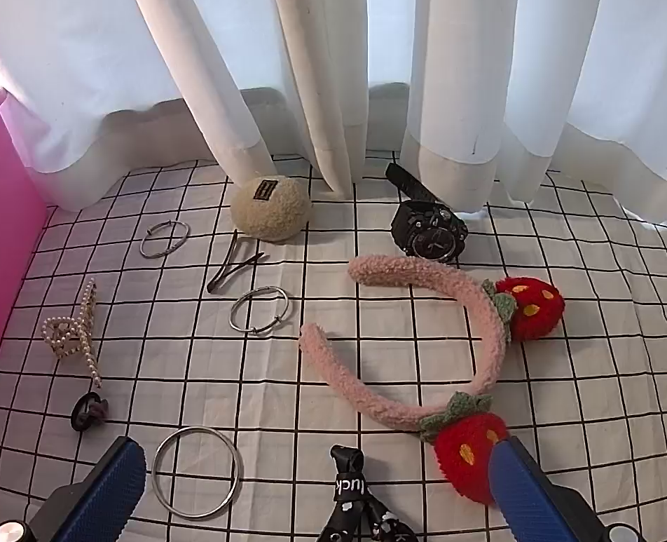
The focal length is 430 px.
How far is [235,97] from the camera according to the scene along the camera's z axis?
1.152ft

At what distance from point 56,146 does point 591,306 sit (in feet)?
1.90

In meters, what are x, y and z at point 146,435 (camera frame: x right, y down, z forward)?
(-0.150, 0.127, 0.301)

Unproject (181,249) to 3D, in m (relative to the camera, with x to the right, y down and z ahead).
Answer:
(-0.151, -0.024, 0.413)

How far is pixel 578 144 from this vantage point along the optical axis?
0.43 meters

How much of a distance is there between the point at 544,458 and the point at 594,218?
28.9 centimetres

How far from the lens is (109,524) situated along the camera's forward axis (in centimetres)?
7.8

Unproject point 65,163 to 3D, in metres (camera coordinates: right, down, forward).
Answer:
(-0.299, -0.133, 0.410)

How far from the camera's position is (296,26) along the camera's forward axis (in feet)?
0.94

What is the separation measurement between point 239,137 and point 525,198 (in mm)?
299

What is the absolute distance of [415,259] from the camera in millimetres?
362

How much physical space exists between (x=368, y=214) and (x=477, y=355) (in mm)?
176

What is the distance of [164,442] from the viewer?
29.5 centimetres

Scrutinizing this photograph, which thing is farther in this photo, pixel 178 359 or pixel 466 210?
pixel 466 210

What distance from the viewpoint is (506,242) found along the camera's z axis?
0.41 metres

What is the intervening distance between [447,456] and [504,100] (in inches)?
11.39

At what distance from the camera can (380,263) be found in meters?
0.36

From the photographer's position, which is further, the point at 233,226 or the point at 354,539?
the point at 233,226

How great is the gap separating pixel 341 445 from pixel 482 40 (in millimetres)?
320

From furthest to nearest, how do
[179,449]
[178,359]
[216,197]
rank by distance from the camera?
[216,197]
[178,359]
[179,449]

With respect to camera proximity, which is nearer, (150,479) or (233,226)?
(150,479)

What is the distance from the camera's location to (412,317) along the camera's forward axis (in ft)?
1.18

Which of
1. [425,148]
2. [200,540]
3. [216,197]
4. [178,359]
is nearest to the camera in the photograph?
[200,540]
